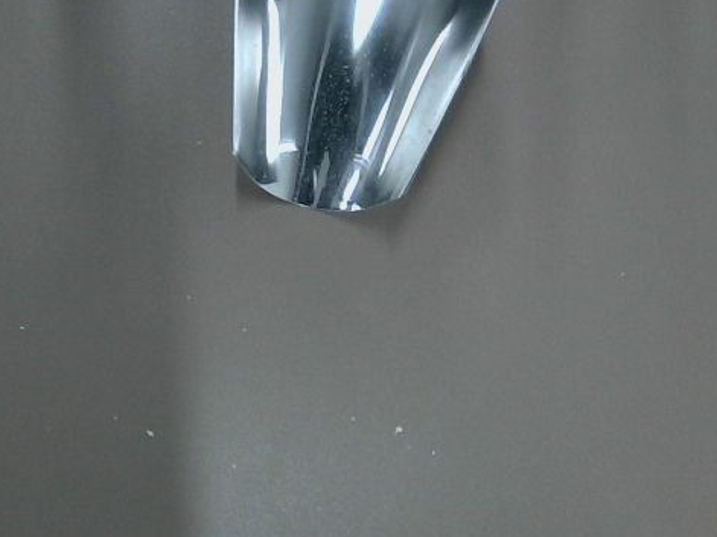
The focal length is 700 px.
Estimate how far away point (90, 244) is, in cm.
28.6
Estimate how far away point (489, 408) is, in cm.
28.8
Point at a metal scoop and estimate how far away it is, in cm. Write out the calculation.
Pixel: (367, 35)
Edges: (233, 41), (481, 41)
Span in pixels = 481 - 233 = 248 px
Actual span: about 9.1 cm
Distance from the camera = focal length * actual span / span in pixels = 700 * 9.1 / 248 = 25.7 cm
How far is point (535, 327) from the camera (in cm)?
28.7
